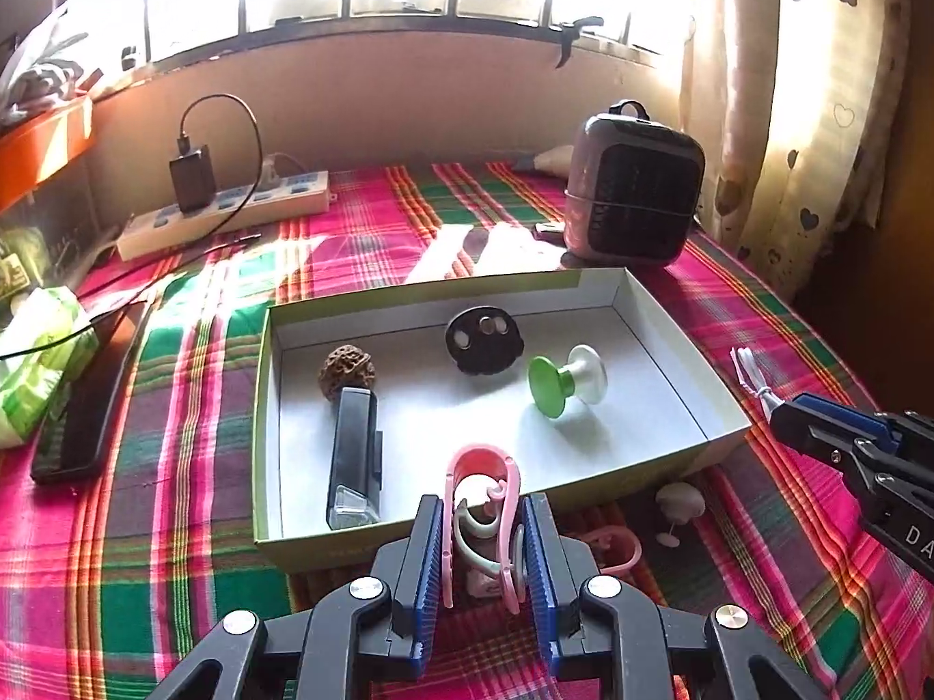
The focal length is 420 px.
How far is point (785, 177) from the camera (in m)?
0.599
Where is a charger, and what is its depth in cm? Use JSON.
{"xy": [193, 179], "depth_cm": 31.7}
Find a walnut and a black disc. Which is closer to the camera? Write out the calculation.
Walnut: at (346, 369), depth: about 20.4 cm
Black disc: at (484, 340), depth: about 24.0 cm
Comparison: 20.4 < 24.0
Answer: walnut
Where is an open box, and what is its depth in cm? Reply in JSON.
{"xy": [266, 414], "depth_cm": 18.4}
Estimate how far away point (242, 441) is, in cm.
19.9
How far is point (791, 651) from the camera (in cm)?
14.1
